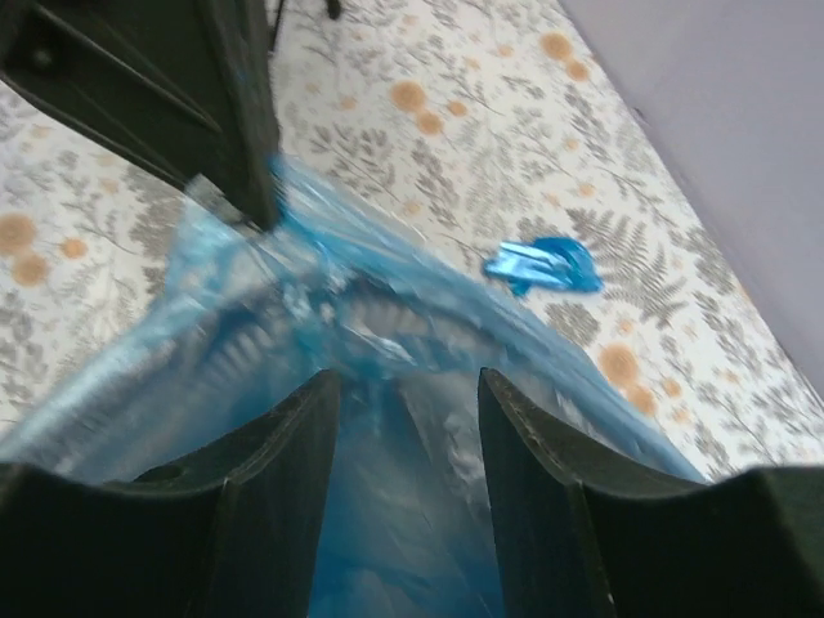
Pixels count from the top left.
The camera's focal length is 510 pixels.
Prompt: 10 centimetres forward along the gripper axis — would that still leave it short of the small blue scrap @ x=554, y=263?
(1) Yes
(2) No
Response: (1)

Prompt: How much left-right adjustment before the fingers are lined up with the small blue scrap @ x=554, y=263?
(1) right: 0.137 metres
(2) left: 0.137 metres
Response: (1)

